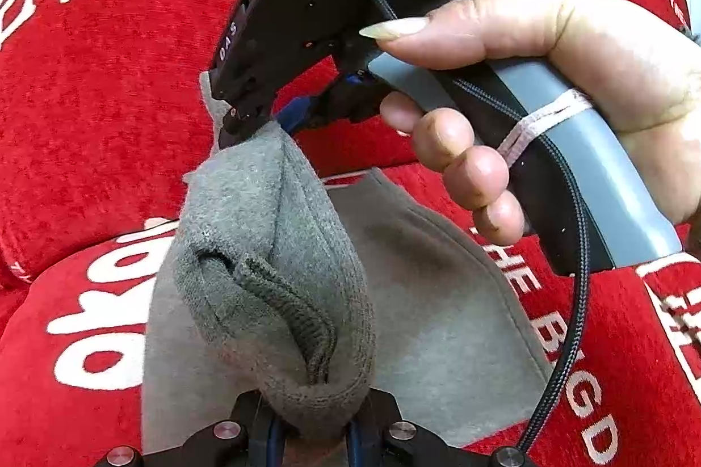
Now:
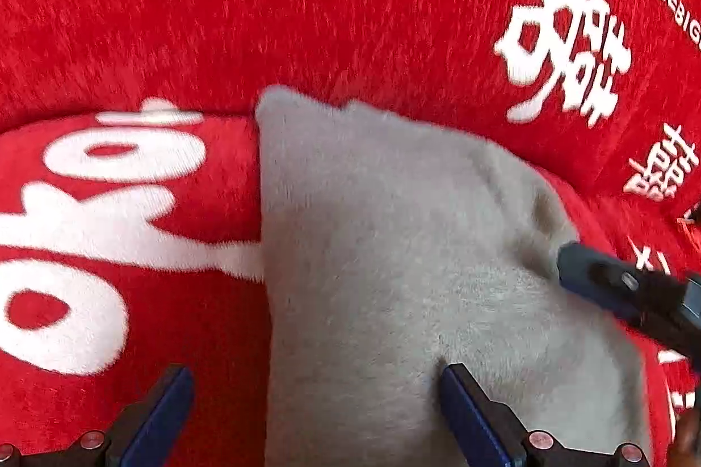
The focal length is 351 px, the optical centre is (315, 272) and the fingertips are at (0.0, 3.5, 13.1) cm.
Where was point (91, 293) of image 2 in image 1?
[136, 342]
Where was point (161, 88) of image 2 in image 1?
[151, 210]
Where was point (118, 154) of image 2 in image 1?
[137, 260]
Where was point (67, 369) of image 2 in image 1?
[126, 385]
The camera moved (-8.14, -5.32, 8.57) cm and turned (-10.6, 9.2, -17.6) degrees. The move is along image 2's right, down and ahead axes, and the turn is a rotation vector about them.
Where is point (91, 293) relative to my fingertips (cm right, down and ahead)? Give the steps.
In image 1: (136, 342)
Lens distortion: large, but it has little effect on this depth
Corrected for the turn = (136, 342) rotated by (10.6, -9.2, 17.6) degrees = (56, 209)
Parallax in y = 209 - 293 = -84 px
Pixels from centre = 209 - 272 = -63 px
Depth = (focal length * move down - pixels from centre * move ahead) / parallax = (351 * (-5.32) - (-63) * 8.57) / (-84) = (-1867.32 - (-539.91)) / (-84) = -1327.41 / (-84) = 15.8 cm
Right of the camera ≈ -11.8 cm
Down from the camera ≈ 1.1 cm
From the fingertips = (right, down, depth) - fingertips = (-11.8, 1.1, 15.8) - (0.0, 3.5, 13.1) = (-11.8, -2.4, 2.7) cm
If I closed now, would that point be between the fingertips? no
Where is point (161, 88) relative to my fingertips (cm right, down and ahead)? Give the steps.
In image 1: (151, 210)
Lens distortion: too large to triangulate
Estimated depth ≈ 22.1 cm
Right of the camera ≈ -11.7 cm
Down from the camera ≈ -14.0 cm
From the fingertips = (right, down, depth) - fingertips = (-11.7, -14.0, 22.1) - (0.0, 3.5, 13.1) = (-11.7, -17.5, 9.0) cm
If I closed now, would that point be between the fingertips? no
